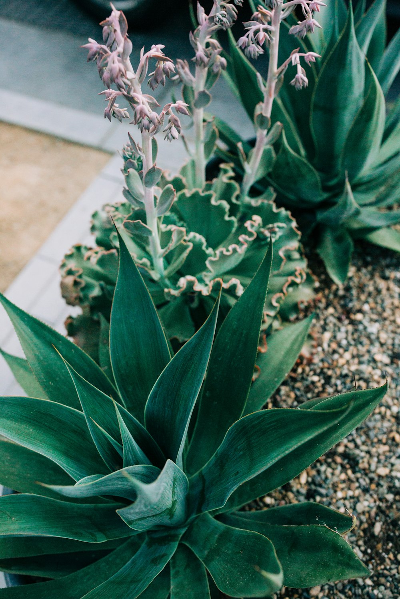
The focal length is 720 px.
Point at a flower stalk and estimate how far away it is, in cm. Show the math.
Pixel: (141, 114)
Edges: (120, 11), (163, 280)
Size in pixels = sqrt((163 - 120)^2 + (280 - 11)^2) = 272 px
True size: about 40.0 cm
Depth = focal length * true size / size in pixels = 720 * 40.0 / 272 = 105.9 cm
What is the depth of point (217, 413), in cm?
132.8
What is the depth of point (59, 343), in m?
1.28
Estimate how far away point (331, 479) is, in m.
1.48
